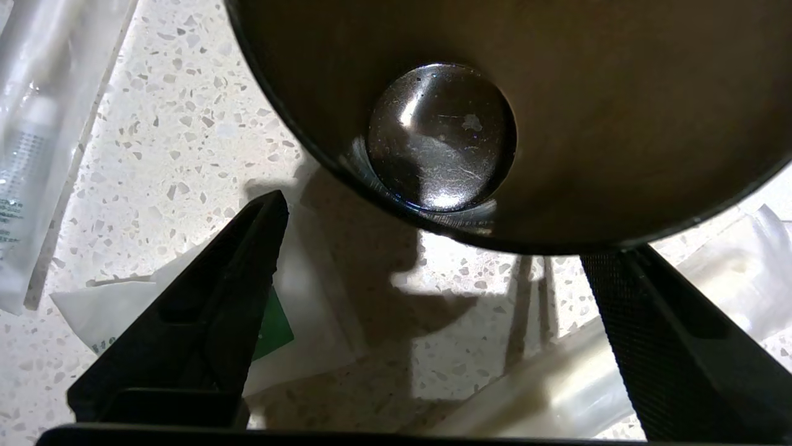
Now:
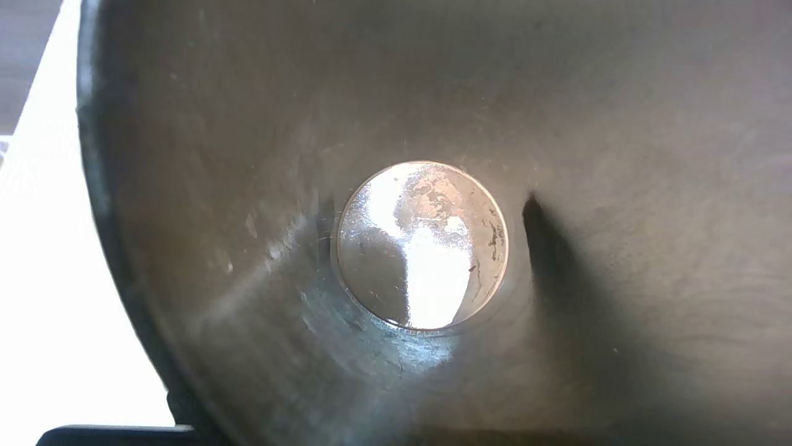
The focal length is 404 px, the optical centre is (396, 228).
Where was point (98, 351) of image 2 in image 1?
[88, 232]
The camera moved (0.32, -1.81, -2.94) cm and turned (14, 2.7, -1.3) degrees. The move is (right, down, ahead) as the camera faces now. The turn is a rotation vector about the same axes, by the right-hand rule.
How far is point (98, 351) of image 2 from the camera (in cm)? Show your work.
In image 1: (88, 232)
Lens distortion: small
Corrected for the turn = (88, 232) rotated by (-14, -2.7, 1.3) degrees = (45, 327)
Parallax in x = 45 - 98 = -53 px
Pixels from centre = 45 - 396 = -351 px
Depth = (focal length × move right - pixels from centre × move ahead) / parallax = (404 × 0.32 - (-351) × (-2.94)) / (-53) = (129.28 - 1031.94) / (-53) = -902.66 / (-53) = 17.0 cm
